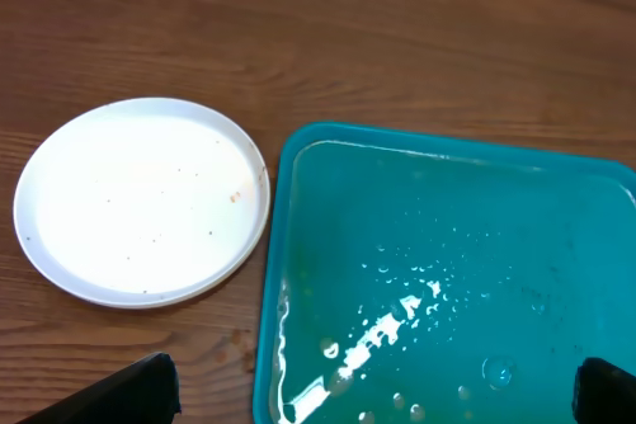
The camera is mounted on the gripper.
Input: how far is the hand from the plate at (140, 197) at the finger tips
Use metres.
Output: The gap is 0.330 metres.
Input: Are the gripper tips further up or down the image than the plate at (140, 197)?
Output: The gripper tips are further down in the image.
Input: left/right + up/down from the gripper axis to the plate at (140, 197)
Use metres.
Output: The gripper should go 0.201 metres left and 0.057 metres down.
